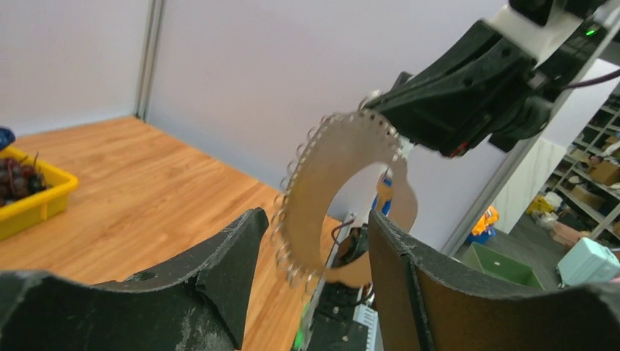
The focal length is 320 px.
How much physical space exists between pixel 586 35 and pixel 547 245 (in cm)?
469.1

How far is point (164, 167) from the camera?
77.8 cm

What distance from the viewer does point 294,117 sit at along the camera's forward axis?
884 mm

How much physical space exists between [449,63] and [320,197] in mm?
147

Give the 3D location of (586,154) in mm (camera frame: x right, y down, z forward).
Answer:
(4591, -407, 5293)

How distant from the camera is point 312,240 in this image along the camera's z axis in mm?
245

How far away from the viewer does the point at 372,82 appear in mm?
800

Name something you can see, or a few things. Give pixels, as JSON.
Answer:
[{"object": "keyring", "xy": [322, 168]}]

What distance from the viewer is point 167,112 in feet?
3.241

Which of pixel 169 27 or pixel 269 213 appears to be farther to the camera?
pixel 169 27

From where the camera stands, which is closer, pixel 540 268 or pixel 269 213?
pixel 269 213

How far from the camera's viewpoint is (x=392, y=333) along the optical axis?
0.103m

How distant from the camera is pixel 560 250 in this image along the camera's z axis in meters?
3.990

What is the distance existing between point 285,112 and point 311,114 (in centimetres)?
7.4

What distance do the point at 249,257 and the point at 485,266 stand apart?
987mm

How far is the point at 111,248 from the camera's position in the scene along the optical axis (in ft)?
1.695

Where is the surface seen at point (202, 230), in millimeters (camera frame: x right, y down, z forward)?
(-229, 105, 638)

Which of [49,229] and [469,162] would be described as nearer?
[49,229]
